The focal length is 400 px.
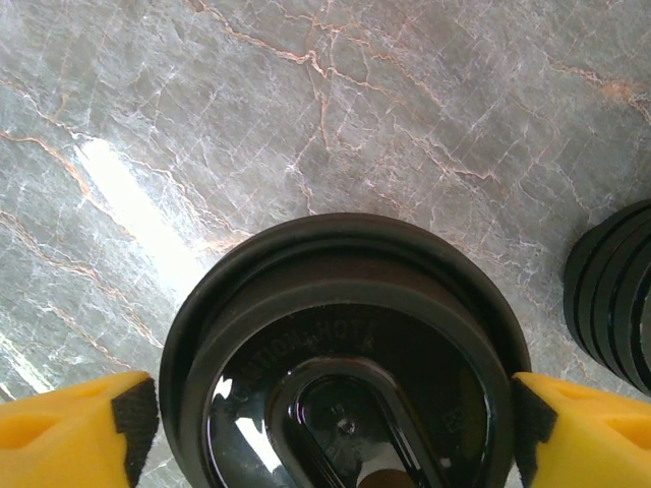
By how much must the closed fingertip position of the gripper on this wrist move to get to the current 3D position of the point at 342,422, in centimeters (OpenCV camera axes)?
(0.2, 0.3, -1.0)

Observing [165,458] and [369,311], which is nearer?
[369,311]

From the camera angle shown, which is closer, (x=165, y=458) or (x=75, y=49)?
(x=75, y=49)

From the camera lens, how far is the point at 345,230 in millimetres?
87

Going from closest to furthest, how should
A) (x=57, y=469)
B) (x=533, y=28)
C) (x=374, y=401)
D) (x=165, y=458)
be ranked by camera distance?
(x=57, y=469)
(x=374, y=401)
(x=533, y=28)
(x=165, y=458)

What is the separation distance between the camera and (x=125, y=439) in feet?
0.27

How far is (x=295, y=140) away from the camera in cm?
19.7

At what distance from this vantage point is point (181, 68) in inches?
7.50

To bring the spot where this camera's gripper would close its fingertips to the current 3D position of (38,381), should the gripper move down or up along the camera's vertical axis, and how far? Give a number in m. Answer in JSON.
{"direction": "down", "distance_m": 0.044}

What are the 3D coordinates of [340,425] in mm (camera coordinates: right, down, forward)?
(2, 39, 84)

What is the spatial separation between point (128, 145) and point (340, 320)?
0.17 metres

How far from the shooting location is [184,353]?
92mm

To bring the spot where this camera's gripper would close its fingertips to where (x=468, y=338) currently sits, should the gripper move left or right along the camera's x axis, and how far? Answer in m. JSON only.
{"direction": "right", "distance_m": 0.027}

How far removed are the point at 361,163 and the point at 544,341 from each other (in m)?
0.14

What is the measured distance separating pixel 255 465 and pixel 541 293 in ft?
0.60

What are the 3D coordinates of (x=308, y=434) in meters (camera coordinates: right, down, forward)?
(-0.004, 0.041, 0.084)

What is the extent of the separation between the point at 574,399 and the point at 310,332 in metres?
0.05

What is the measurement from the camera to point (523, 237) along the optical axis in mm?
207

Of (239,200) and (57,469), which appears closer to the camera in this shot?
(57,469)

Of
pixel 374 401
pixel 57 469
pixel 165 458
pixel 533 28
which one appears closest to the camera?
pixel 57 469

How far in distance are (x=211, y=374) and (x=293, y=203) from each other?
5.20 inches

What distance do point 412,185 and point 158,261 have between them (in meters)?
0.14

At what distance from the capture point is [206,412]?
8.1cm

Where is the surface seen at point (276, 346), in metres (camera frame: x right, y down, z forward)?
(-0.011, 0.021, 0.079)

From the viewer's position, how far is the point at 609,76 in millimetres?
192

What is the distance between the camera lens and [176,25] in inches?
7.36

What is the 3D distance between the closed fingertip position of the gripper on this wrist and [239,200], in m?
0.13
